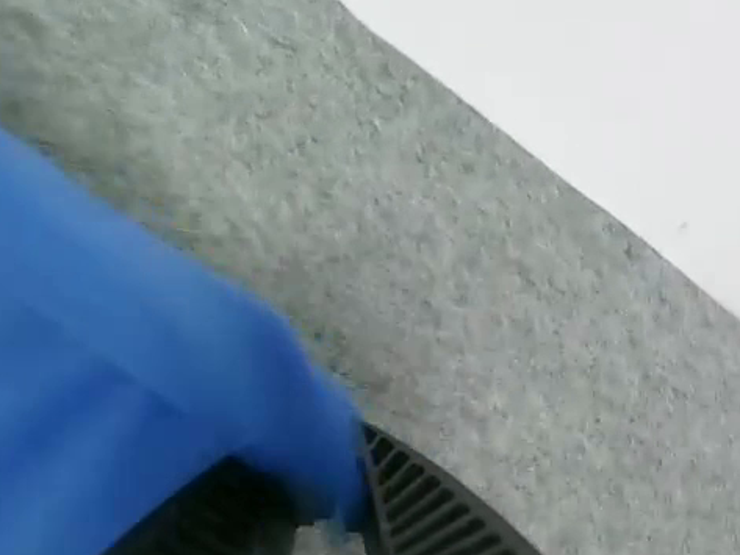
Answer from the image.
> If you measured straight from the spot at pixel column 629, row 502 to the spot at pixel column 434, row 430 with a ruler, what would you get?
About 11.6cm
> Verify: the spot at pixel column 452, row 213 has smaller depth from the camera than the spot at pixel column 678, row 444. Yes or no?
Yes
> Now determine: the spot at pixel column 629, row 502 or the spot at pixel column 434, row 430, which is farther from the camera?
The spot at pixel column 629, row 502
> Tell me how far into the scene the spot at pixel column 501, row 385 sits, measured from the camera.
About 29.2cm
